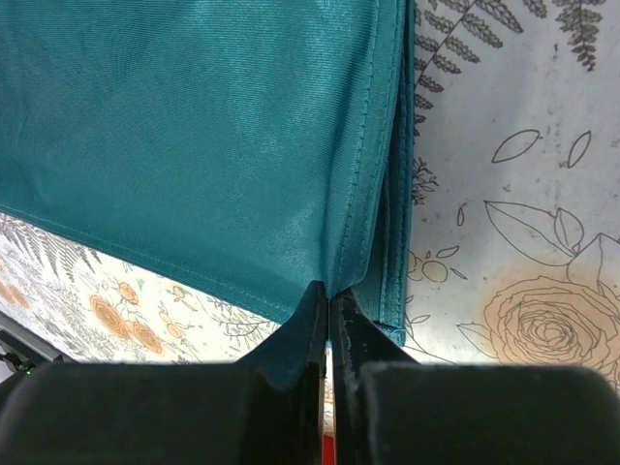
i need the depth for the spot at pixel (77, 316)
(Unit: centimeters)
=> 34.9
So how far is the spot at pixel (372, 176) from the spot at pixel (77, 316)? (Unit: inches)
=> 12.7
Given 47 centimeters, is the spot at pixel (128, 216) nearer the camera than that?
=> yes
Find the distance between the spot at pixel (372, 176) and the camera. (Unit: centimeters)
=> 11.8
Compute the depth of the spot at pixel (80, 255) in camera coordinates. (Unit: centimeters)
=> 27.8
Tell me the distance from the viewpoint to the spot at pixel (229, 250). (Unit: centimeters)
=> 18.4
